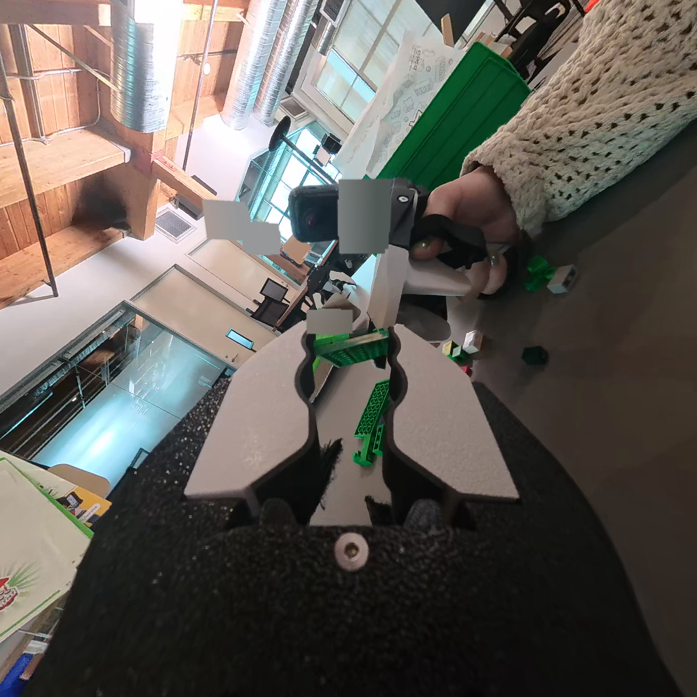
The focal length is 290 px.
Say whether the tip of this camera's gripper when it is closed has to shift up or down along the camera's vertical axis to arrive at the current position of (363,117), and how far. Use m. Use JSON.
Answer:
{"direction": "up", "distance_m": 0.414}

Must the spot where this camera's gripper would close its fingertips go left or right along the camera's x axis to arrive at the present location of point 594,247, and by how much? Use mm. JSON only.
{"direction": "right", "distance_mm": 159}

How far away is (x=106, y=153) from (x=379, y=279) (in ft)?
14.108

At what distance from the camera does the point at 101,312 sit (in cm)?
354.8

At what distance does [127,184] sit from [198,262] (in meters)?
1.256

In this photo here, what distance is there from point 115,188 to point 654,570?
5.185m

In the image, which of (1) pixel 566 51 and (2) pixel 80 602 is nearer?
(2) pixel 80 602

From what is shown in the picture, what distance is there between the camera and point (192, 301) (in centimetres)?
432.2

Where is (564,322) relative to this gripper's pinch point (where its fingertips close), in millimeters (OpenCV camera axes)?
(128, -6, 31)

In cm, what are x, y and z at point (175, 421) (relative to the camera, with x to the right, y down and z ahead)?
(-206.6, 87.4, 349.2)

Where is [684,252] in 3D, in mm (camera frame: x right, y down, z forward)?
(163, -46, 142)

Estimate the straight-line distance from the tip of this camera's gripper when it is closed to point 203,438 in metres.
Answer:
0.086

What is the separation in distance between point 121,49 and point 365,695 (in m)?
3.408

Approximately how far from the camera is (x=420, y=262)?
183 mm

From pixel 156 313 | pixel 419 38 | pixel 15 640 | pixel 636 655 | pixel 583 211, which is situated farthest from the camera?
pixel 156 313

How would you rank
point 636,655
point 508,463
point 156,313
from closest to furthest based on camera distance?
point 636,655
point 508,463
point 156,313

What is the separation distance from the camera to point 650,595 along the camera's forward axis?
0.090 meters

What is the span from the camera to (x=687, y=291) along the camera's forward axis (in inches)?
5.14

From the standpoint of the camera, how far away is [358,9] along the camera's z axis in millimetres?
4921

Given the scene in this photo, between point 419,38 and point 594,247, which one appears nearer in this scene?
point 594,247

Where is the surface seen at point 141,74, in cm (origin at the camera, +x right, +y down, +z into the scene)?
(-156.6, -207.7, 221.5)

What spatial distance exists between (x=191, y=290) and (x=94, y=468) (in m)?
2.536

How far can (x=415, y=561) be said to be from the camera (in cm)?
4.8

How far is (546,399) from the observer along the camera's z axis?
15.6cm

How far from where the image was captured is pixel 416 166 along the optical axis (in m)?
0.466

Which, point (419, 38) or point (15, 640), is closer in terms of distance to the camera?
point (15, 640)

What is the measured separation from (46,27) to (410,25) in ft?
17.223
